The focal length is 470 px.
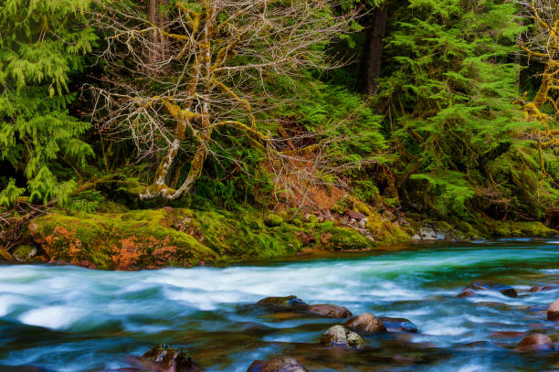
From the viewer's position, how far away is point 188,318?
4.82 meters

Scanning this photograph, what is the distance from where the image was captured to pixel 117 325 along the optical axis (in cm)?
452

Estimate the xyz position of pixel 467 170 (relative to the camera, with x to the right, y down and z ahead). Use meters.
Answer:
(5.74, -0.48, 14.30)

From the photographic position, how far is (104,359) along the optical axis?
11.5 feet

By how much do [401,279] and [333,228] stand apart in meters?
3.80

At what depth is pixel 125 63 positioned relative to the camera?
32.4 feet

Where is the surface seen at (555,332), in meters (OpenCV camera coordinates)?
(2.32, 1.22, 3.92)

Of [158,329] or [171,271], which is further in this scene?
[171,271]

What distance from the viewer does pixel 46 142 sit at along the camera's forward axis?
7.82m

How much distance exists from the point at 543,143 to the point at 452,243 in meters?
3.91

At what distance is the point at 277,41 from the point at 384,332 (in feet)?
21.6

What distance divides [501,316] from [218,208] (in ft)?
21.1

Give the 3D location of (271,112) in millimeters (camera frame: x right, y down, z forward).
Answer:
(-172, -1618, 10352)

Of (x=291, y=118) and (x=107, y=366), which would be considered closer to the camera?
(x=107, y=366)

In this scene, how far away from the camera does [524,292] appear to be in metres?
5.62

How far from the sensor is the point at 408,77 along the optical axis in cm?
1355

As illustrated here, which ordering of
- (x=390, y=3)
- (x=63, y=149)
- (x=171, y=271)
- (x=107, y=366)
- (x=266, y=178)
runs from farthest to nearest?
(x=390, y=3)
(x=266, y=178)
(x=63, y=149)
(x=171, y=271)
(x=107, y=366)

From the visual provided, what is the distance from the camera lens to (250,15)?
9195 millimetres

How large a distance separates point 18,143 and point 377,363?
7.31 m

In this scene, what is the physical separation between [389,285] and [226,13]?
6.02 meters

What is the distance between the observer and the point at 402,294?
5.79 meters

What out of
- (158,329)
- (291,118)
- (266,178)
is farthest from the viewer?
(291,118)
